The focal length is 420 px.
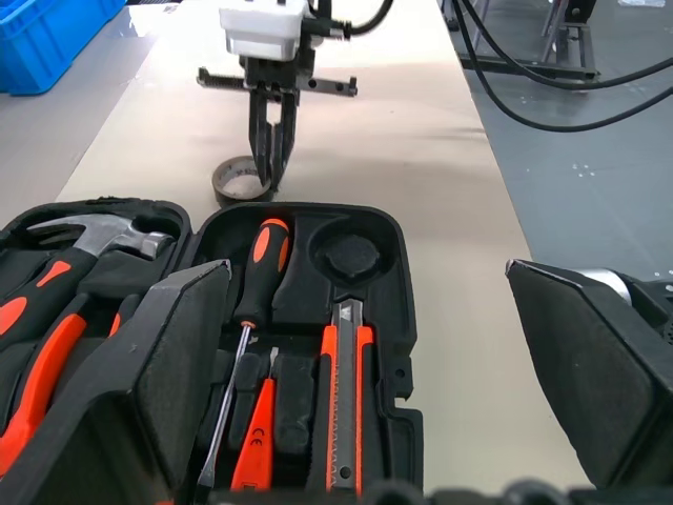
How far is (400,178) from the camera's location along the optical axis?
347mm

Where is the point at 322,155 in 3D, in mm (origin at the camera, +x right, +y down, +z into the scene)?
(-13, -90, 374)

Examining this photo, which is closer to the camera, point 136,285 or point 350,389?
point 350,389

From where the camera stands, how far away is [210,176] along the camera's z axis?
1.200 ft

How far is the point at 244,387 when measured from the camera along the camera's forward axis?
0.218m

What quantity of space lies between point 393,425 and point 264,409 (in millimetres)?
65

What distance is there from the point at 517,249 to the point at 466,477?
0.156 metres

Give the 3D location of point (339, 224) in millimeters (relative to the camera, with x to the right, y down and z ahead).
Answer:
(1, -21, 290)

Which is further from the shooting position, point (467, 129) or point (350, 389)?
point (467, 129)

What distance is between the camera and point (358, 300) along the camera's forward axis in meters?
0.254

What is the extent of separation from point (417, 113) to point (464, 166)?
0.297 ft

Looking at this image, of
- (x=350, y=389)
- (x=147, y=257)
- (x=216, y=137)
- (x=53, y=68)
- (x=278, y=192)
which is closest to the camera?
(x=350, y=389)

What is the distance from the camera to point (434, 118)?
40.2 centimetres

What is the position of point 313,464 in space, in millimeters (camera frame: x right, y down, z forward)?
(-11, 99, 194)

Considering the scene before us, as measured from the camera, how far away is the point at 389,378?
0.699 feet

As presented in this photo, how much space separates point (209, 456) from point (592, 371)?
182mm

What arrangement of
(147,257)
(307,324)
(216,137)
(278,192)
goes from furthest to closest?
(216,137) → (278,192) → (147,257) → (307,324)

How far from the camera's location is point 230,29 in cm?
23.1

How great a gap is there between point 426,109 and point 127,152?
29.5 centimetres

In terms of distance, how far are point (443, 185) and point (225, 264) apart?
26.8 centimetres

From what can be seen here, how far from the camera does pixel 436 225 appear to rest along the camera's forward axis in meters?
0.310

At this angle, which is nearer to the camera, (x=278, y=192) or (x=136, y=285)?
(x=136, y=285)

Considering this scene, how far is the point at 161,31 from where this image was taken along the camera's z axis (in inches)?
23.09
